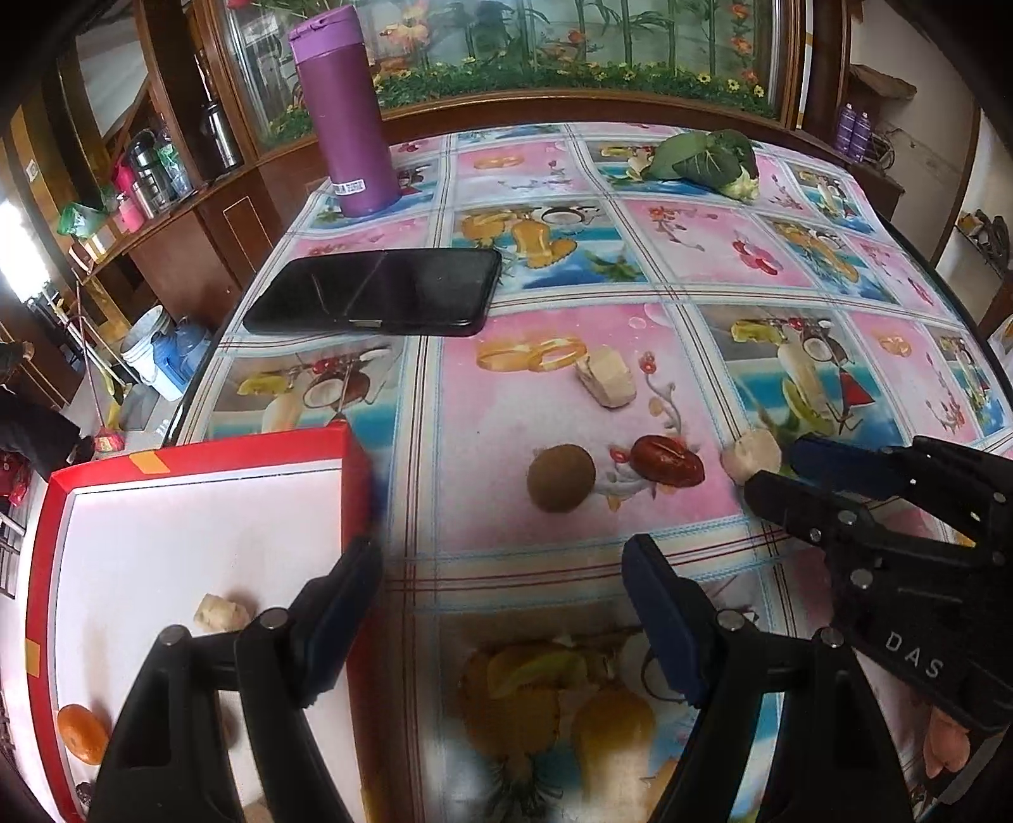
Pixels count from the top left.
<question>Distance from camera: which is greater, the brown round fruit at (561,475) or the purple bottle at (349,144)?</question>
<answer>the purple bottle</answer>
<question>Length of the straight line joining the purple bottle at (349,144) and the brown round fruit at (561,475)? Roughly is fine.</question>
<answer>About 13 inches, straight-line.</answer>
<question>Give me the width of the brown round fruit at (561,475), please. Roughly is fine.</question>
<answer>Close to 1 inch.</answer>
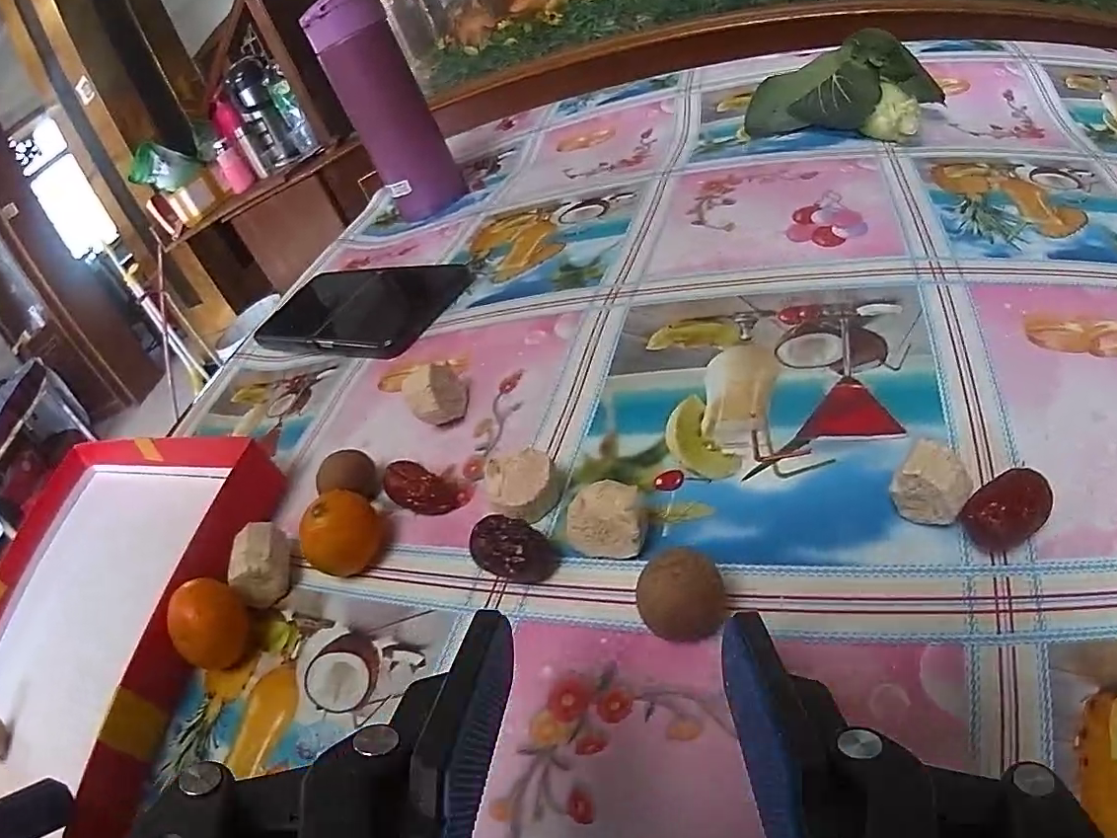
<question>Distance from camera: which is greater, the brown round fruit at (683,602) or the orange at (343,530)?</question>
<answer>the orange</answer>
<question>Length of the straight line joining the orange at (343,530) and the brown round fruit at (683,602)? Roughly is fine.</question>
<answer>About 5 inches, straight-line.</answer>
